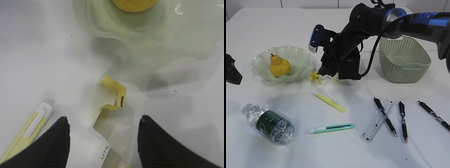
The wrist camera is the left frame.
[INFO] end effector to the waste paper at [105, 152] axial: 5 cm
